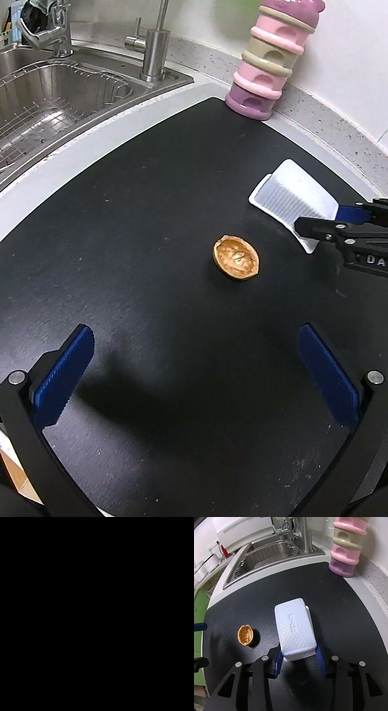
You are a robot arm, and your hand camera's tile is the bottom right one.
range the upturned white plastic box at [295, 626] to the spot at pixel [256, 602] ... 13 cm
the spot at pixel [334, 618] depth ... 14 cm
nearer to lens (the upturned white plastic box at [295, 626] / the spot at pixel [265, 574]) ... the upturned white plastic box at [295, 626]
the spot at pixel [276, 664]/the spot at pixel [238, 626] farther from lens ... the spot at pixel [238, 626]
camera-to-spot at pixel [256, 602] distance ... 19 cm
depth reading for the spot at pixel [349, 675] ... 5 cm
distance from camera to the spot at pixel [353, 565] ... 15 cm
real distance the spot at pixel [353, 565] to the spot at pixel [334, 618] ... 14 cm
